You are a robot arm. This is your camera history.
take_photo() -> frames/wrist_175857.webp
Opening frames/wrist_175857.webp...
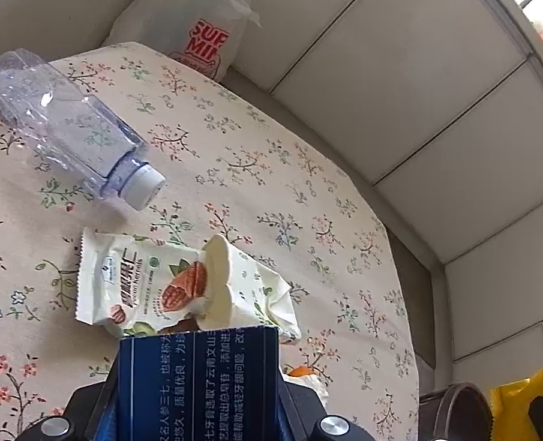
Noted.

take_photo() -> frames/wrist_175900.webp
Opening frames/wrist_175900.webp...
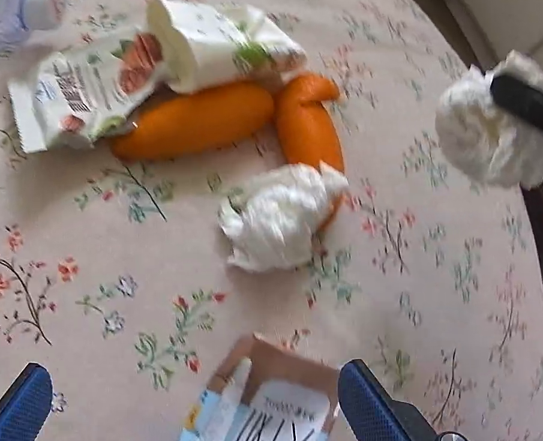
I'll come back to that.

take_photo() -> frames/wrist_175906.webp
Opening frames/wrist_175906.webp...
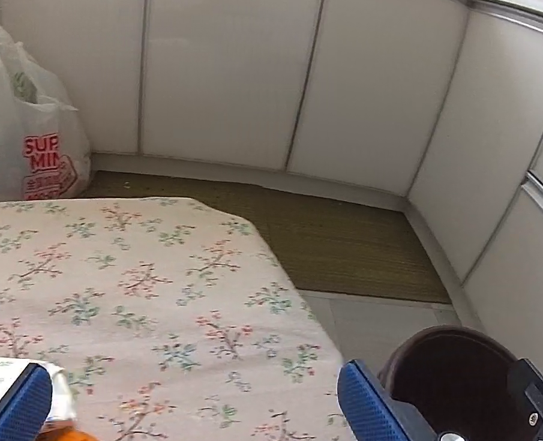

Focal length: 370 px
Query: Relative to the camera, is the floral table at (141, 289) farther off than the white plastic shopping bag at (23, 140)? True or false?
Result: false
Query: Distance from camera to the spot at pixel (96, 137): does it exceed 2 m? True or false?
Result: false
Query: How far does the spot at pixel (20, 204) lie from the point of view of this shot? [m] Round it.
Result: 0.43
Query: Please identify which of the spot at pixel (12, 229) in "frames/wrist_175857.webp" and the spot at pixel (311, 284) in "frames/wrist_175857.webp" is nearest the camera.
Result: spot at pixel (12, 229) in "frames/wrist_175857.webp"
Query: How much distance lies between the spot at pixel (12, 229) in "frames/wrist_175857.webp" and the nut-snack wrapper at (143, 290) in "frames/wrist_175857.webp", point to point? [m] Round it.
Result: 0.10
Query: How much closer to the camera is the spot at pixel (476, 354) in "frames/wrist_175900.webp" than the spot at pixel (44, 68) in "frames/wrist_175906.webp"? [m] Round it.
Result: 0.53
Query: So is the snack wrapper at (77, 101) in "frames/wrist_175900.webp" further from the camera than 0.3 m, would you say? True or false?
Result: false
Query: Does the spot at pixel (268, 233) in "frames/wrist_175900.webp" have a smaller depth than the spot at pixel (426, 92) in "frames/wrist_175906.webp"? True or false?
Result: true
